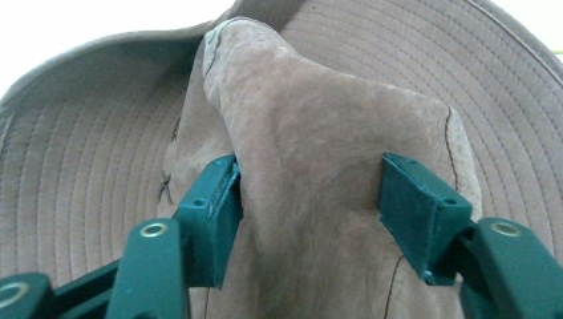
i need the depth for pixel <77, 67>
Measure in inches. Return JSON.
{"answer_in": 5.8}
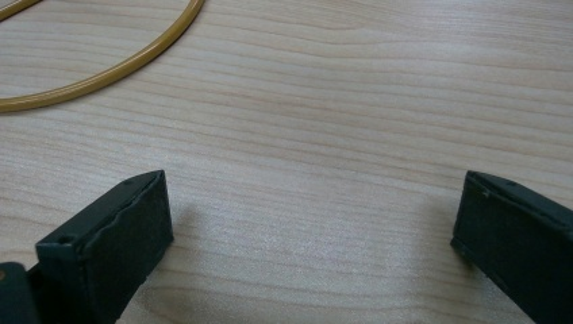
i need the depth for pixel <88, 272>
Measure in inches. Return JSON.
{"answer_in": 2.3}
